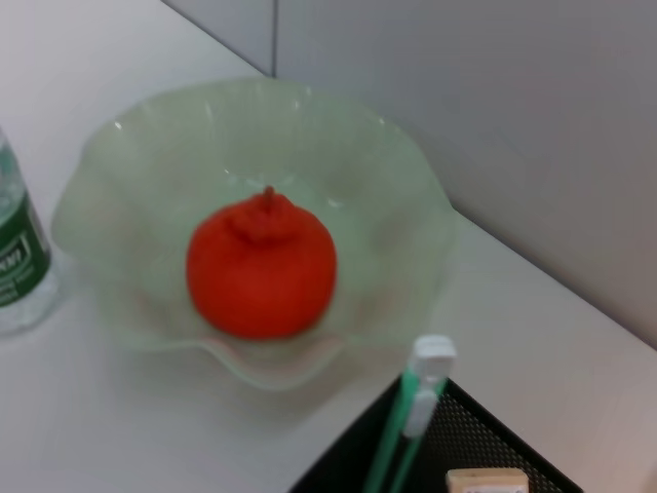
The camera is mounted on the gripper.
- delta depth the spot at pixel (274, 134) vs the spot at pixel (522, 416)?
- 74mm
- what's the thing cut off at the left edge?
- a clear bottle with a green label
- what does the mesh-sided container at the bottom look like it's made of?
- It looks like black metal mesh, though it could be plastic.
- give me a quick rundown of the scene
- A pale green wavy-edged bowl sits on a white surface with a round red-orange fruit-like item in it. A clear bottle with a green label is partly cut off on the left, and a black mesh holder with green, white-tipped sticks is at the bottom. A plain light grey panel or wall runs along the back.
